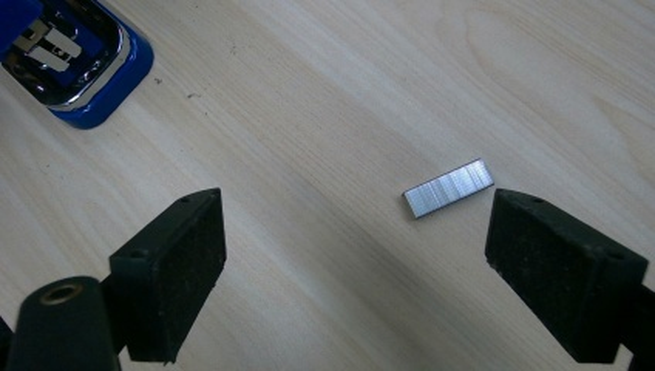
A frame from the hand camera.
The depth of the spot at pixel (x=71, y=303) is 2.2 inches.
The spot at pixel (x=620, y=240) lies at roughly 5.4 inches from the camera.
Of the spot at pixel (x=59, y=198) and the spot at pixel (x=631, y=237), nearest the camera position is the spot at pixel (x=631, y=237).
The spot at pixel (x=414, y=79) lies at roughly 6.2 inches from the camera.
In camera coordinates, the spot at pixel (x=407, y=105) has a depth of 6.1 inches.
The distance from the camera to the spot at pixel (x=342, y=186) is 6.0 inches.
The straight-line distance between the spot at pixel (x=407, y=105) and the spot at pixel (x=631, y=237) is 4.2 inches.
